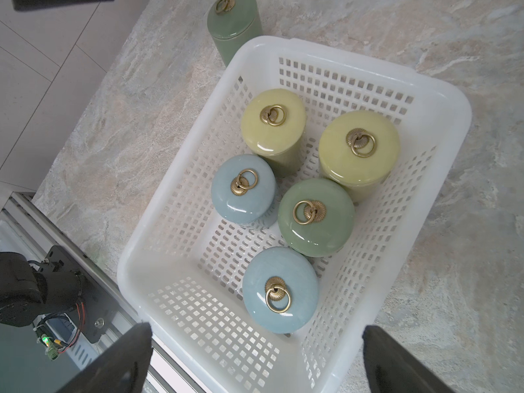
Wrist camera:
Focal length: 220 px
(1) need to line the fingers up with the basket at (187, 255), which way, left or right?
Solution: The answer is left.
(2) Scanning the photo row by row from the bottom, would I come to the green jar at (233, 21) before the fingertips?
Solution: No.
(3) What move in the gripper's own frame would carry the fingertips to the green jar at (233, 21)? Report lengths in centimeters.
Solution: Go 3.7 centimeters left, 17.1 centimeters up and 34.0 centimeters forward.
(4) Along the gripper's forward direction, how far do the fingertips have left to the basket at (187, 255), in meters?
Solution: Around 0.223 meters to go.
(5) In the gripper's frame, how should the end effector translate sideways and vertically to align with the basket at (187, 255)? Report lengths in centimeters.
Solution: In the gripper's own frame, pointing the fingers straight at the basket at (187, 255) calls for a shift of 11.4 centimeters left and 13.9 centimeters down.
